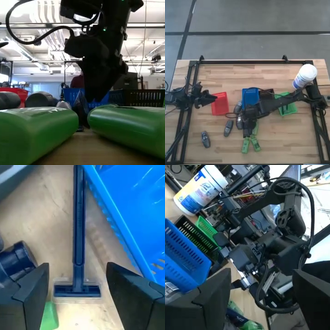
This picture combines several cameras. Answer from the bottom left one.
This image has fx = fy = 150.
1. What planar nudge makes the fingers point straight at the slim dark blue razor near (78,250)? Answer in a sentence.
Shift it 2 millimetres left and 11 millimetres up.
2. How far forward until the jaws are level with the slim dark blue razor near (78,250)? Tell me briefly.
Roughly 15 millimetres.
